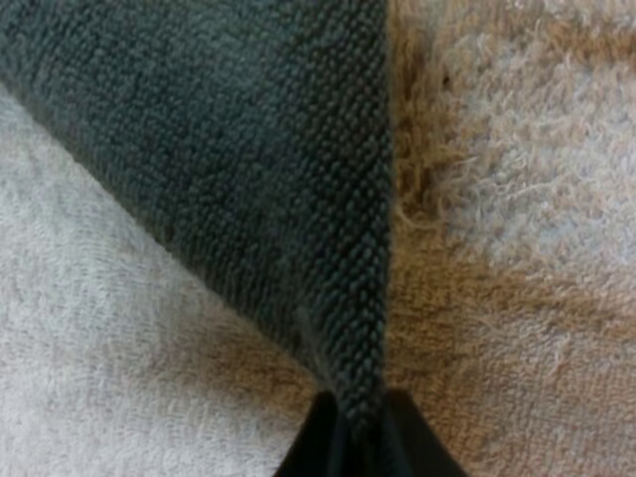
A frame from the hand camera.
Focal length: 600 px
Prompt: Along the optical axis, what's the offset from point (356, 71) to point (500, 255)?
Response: 2.2 centimetres

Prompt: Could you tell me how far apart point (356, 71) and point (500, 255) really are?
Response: 5.6 centimetres

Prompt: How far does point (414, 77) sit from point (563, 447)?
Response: 9.9 centimetres

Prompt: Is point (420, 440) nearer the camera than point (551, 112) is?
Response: yes

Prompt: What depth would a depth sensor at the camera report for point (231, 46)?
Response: 12.4 centimetres

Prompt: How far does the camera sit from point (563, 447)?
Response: 15.4 centimetres

